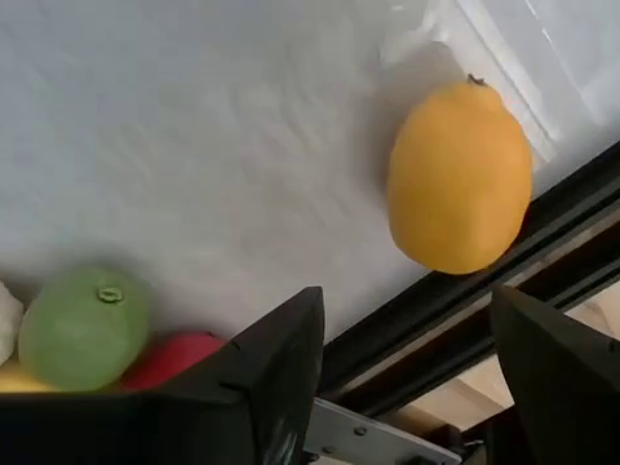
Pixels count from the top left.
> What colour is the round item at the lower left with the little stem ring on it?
Green
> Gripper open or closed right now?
Open
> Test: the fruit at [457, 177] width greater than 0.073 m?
No
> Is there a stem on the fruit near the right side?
Yes, there's a small dark stem at its top.
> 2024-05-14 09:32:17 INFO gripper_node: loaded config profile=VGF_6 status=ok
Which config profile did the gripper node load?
VGF_6
